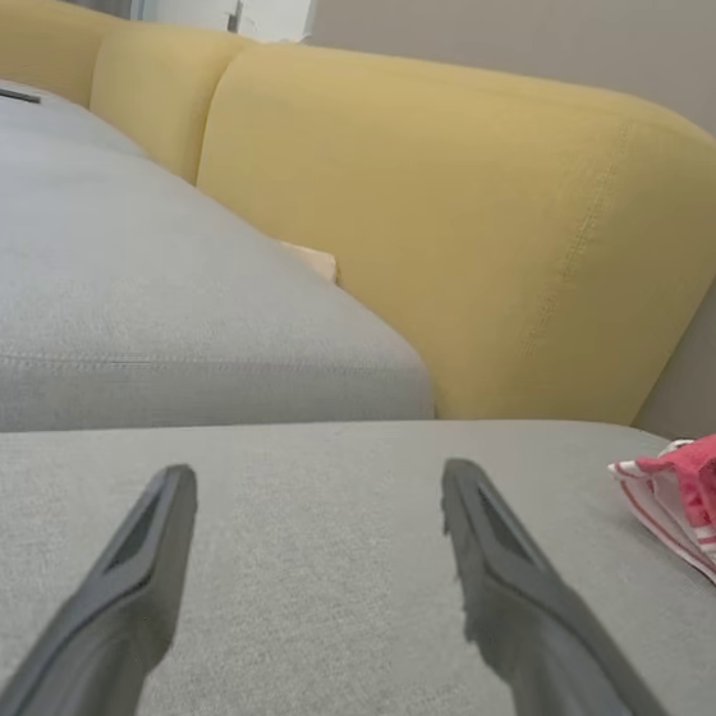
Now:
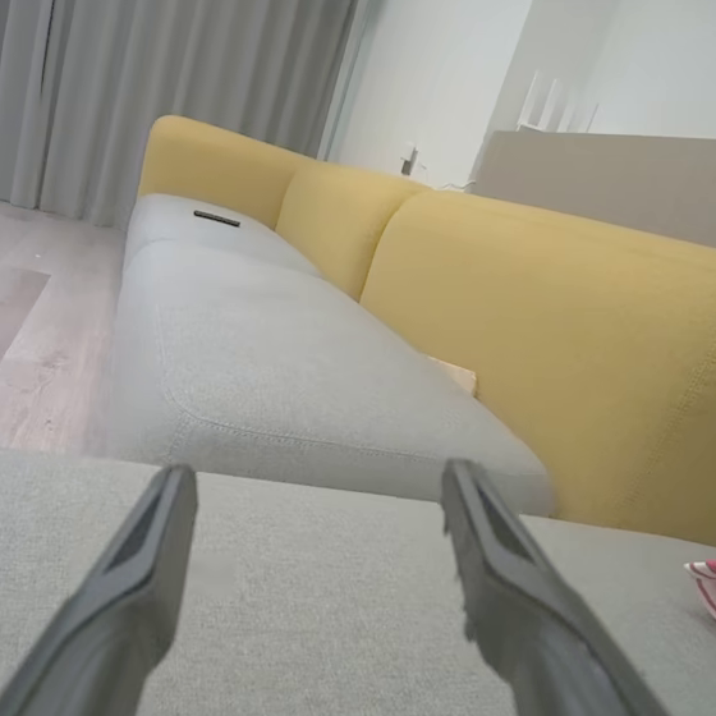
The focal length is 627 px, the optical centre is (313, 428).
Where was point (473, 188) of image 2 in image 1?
[310, 41]
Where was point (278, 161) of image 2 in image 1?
[81, 23]
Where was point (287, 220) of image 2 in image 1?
[99, 93]
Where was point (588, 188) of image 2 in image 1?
[435, 33]
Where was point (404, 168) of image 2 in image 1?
[230, 24]
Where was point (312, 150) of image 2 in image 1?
[122, 8]
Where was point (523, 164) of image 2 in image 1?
[362, 7]
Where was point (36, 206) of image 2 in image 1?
out of view
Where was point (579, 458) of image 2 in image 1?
[457, 341]
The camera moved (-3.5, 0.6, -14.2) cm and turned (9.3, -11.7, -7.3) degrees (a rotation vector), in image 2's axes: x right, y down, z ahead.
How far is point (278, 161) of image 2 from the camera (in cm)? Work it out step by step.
Match in image 1: (81, 23)
Lens distortion: too large to triangulate
Estimated depth ≈ 277.9 cm
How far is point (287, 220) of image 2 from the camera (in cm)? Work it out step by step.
Match in image 1: (99, 93)
Lens distortion: small
Corrected for the turn = (99, 93) rotated by (-9.3, 11.7, 7.3) degrees = (277, 211)
Parallax in x = 277 − 287 = -10 px
Pixels from centre = 277 − 313 = -36 px
Depth = (focal length × move right − pixels from centre × move ahead) / parallax = (627 × (-3.5) − (-36) × (-14.2)) / (-10) = (-2194.5 − 511.2) / (-10) = -2705.7 / (-10) = 270.6 cm
